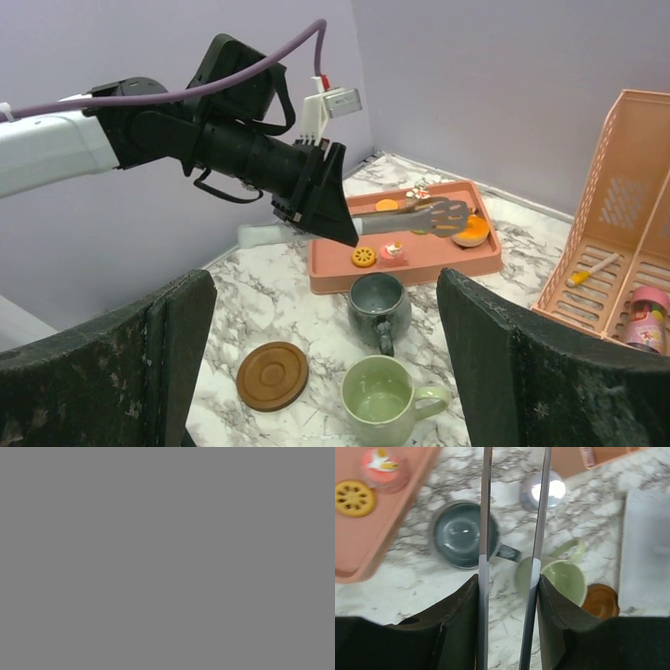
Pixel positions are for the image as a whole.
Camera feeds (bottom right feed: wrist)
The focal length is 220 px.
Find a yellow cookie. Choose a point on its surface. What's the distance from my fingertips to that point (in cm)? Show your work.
Where the fingertips would meet: at (509, 578), depth ~ 14.9 cm
Yellow cookie: at (352, 499), depth ~ 26.4 cm
Forward = object depth - fingertip depth = 26.4 - 14.9 = 11.5 cm
Right of the fingertips ~ -19.7 cm
Down from the fingertips ~ -8.2 cm
Total distance = sqrt(forward**2 + right**2 + down**2) = sqrt(11.5**2 + (-19.7)**2 + (-8.2)**2) = 24.2 cm
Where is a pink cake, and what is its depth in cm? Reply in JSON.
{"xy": [383, 464], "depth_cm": 25.5}
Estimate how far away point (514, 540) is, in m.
0.372
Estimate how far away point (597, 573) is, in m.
0.437
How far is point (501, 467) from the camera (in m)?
0.354
